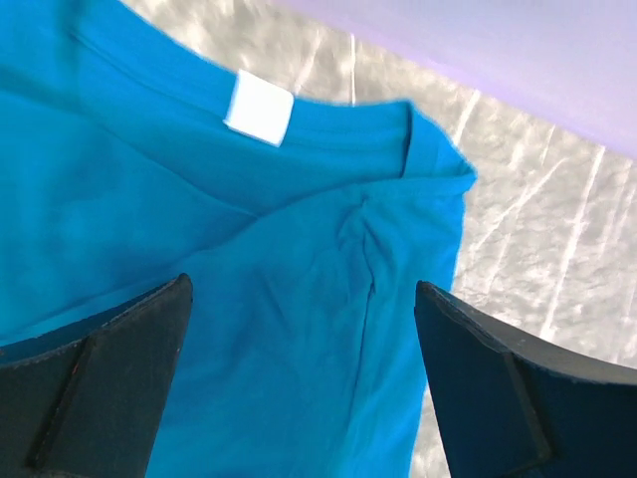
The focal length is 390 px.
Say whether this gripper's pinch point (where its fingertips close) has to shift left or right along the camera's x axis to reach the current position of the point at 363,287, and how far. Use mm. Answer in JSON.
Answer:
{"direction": "right", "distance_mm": 31}

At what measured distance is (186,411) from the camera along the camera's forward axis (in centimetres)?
17.1

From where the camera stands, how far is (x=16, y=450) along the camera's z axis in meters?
0.067

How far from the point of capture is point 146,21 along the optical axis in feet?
0.500

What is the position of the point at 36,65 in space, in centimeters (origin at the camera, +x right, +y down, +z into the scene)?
(-10.0, -6.3, 13.8)

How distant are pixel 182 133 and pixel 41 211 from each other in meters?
0.061

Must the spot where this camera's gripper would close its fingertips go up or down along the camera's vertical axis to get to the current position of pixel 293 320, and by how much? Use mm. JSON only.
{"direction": "down", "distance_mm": 21}

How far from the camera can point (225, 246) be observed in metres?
0.175

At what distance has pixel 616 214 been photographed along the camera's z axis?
327 mm

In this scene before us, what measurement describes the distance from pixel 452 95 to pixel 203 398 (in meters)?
0.213

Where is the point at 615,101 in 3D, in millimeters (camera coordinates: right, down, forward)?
(188, -88, 242)

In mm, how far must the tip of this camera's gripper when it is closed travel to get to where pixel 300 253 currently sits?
43

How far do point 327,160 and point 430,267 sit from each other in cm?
9.1

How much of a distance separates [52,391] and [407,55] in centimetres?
21.6

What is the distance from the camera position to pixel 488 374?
85 millimetres

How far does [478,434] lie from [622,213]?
33.7cm

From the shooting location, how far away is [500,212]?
259mm

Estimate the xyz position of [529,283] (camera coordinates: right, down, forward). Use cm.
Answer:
(15.3, 3.0, 27.9)

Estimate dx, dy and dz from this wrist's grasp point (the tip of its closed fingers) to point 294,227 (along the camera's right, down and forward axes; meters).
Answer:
(-0.005, -0.024, 0.040)

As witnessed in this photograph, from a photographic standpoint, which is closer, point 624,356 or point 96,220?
point 96,220

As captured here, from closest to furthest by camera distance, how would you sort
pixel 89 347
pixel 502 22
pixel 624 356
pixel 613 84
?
pixel 89 347 < pixel 502 22 < pixel 613 84 < pixel 624 356

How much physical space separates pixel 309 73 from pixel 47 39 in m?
0.106

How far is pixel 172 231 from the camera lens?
6.46 inches

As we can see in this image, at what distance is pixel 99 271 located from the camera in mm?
153

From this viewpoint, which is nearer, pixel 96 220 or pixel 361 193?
pixel 96 220

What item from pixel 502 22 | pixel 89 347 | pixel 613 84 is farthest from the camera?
pixel 613 84

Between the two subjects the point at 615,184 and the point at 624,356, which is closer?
the point at 615,184
